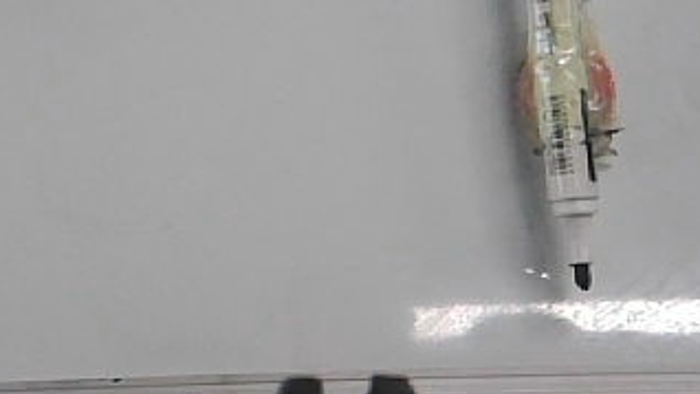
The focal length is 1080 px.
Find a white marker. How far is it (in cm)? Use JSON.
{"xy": [575, 93], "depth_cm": 32.1}
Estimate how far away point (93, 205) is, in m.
0.34
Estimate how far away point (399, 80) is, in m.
0.34
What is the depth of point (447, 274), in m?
0.33
